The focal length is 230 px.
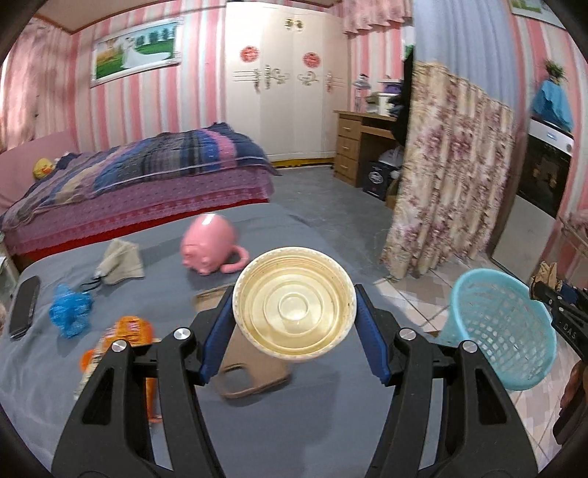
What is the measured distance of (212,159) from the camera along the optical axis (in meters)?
1.065

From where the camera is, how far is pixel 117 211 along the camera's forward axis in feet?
3.089

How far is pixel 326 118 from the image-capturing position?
257.4 centimetres

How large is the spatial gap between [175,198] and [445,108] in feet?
4.164

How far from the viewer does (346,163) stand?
2.166 m

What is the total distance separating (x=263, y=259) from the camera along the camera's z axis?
0.117m

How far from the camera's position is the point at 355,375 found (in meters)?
0.194

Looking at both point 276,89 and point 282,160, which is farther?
point 282,160

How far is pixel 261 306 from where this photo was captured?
107 millimetres

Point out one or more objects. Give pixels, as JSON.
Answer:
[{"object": "worktop", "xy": [279, 434]}]

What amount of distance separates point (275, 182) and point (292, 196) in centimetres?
41.5

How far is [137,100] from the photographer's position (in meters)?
2.017

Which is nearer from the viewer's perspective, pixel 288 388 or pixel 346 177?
pixel 288 388

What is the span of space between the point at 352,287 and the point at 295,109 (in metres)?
2.712

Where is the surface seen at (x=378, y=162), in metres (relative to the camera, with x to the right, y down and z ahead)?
(0.777, -0.655, 1.910)

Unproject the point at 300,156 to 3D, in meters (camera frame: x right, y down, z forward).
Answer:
(0.082, -0.958, 2.691)

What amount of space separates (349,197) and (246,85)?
1.631m

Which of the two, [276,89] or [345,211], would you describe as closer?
[345,211]
